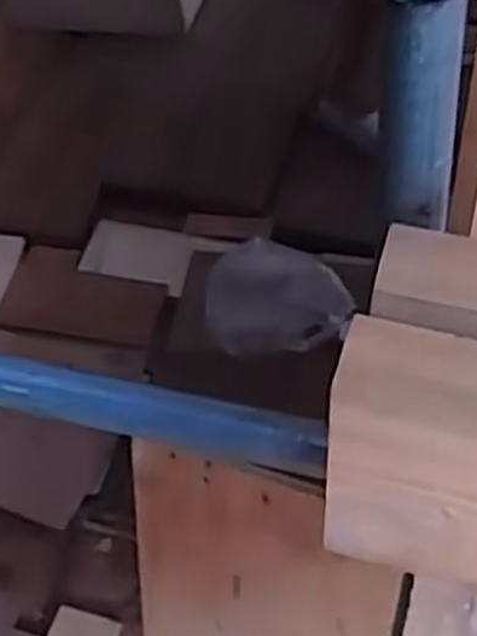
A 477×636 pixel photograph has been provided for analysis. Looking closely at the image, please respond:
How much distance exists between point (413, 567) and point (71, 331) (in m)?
1.10

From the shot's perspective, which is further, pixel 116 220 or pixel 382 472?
pixel 116 220

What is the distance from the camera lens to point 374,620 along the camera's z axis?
37.14 inches

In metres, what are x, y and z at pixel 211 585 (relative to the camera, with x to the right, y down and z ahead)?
(-0.029, 0.303, 1.051)

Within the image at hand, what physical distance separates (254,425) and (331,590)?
0.28 metres

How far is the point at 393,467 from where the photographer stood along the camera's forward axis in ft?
1.59

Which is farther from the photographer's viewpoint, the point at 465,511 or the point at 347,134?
the point at 347,134

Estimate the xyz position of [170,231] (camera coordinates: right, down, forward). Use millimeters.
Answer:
(-124, -160, 1712)

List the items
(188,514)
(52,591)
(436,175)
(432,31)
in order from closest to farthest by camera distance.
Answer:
(432,31)
(436,175)
(188,514)
(52,591)

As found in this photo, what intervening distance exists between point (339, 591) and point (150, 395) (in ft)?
1.07

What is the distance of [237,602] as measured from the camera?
1041 millimetres

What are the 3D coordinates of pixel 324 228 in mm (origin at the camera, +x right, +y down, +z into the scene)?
(155, -161, 1661)

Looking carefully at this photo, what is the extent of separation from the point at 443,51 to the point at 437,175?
0.09m

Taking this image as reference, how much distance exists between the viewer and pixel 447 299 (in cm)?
47.7

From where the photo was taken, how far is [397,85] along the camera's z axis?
54.6 centimetres

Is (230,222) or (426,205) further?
(230,222)

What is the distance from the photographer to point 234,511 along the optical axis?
98.0cm

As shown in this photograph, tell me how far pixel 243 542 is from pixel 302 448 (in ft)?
0.92

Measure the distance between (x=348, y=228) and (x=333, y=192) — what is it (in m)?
0.08

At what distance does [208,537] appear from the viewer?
1.02 metres

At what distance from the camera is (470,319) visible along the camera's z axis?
0.47m

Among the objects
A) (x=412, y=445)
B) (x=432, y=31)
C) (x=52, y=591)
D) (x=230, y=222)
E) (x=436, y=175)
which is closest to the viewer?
(x=412, y=445)

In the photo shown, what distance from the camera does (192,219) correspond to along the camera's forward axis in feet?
5.63
